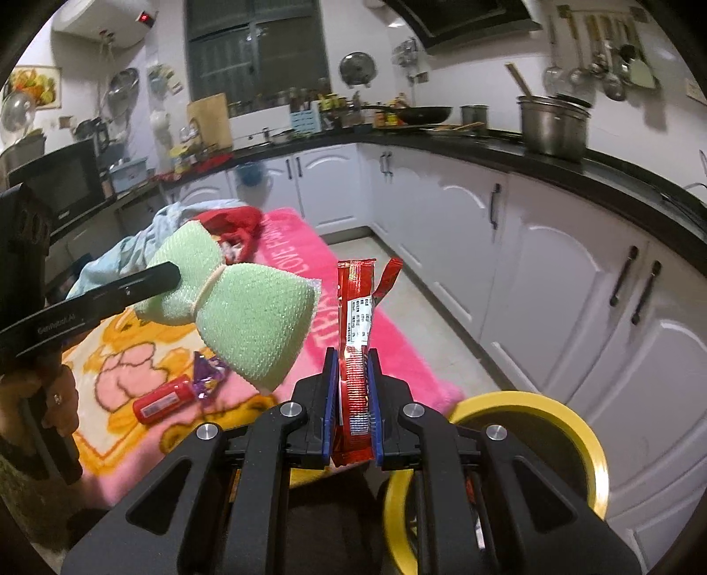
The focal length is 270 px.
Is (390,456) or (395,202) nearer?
(390,456)

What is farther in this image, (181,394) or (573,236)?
(573,236)

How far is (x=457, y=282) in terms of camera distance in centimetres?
94.5

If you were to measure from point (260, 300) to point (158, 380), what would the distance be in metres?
0.285

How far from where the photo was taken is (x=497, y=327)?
75.6 centimetres

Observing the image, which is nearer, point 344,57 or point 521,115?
point 521,115

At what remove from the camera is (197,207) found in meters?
0.615

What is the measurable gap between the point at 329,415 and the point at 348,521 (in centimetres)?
26.1

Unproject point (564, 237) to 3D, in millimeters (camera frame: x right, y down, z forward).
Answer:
(449, -112, 435)

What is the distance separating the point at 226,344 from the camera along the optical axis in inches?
6.09

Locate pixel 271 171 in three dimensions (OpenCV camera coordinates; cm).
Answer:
(-48.2, -71.7, 148.9)

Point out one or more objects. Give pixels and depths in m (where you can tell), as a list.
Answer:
- red can (163, 398): 0.247 m
- purple wrapper (207, 371): 0.284 m
- upright red snack wrapper (355, 327): 0.122 m
- yellow-rimmed bin (570, 424)
- pink cartoon blanket (397, 336): 0.342 m

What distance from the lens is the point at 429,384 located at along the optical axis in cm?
27.7

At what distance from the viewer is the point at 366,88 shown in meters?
1.778

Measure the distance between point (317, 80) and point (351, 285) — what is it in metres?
2.313

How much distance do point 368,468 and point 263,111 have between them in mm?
2276

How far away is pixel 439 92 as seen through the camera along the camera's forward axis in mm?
1351

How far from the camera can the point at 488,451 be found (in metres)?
0.060
